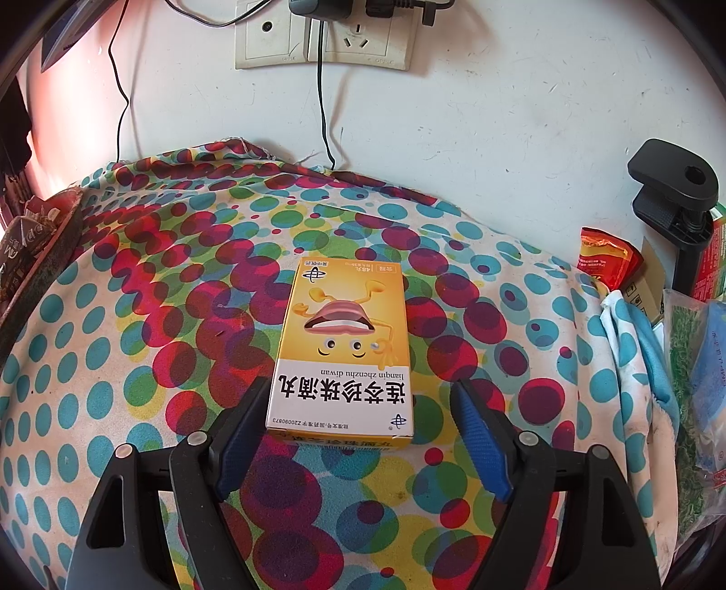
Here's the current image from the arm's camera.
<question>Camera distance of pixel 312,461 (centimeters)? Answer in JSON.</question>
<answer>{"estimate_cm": 10.3}</answer>
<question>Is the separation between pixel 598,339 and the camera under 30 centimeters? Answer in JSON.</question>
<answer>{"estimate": true}</answer>
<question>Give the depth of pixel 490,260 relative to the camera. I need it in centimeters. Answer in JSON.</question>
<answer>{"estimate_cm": 19.3}</answer>
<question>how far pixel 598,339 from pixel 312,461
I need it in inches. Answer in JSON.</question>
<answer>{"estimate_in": 8.0}</answer>
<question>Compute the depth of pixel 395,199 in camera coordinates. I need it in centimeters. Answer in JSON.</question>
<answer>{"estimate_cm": 23.2}</answer>
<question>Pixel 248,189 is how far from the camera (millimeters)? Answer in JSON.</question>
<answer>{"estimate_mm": 223}</answer>
